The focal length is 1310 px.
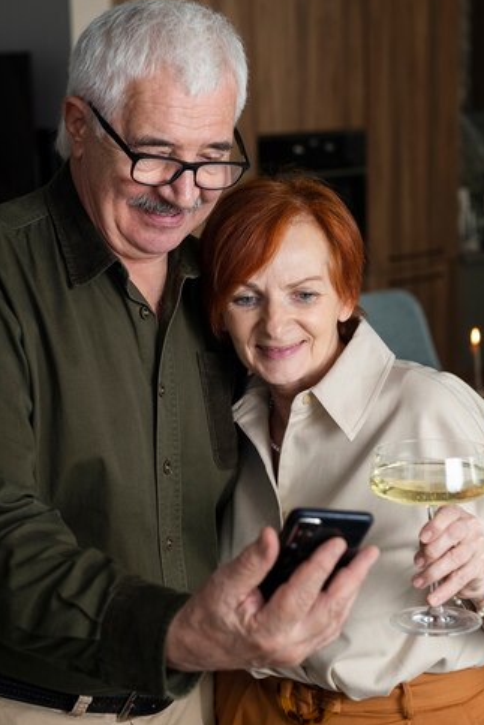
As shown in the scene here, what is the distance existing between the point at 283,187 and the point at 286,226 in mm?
68

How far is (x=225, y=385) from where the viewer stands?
1.87m

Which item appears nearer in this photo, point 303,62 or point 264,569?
point 264,569

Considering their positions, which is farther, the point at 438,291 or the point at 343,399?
the point at 438,291

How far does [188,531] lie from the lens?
5.77ft

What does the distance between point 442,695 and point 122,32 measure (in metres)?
0.96

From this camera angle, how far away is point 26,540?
4.67ft

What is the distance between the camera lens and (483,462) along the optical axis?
1581 mm

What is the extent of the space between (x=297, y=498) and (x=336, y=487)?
0.20 ft

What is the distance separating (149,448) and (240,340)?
0.76 ft

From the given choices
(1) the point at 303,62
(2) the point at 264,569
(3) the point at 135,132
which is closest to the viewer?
(2) the point at 264,569

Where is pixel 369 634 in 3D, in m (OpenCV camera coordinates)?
(0.17, 0.36, 1.73)

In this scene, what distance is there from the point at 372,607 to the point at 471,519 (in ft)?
0.87

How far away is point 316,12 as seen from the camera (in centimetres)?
516

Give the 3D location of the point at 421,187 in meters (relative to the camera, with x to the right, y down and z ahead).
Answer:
(0.79, -0.77, 5.75)

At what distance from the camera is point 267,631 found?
1.23 m

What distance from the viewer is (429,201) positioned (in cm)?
579

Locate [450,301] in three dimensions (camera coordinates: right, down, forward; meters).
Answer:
(0.95, -0.28, 5.93)

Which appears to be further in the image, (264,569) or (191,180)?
(191,180)

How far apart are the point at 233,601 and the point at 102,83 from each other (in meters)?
0.70

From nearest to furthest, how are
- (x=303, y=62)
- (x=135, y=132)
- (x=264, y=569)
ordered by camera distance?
(x=264, y=569) → (x=135, y=132) → (x=303, y=62)

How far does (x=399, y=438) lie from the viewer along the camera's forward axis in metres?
1.75

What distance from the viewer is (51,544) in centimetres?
142
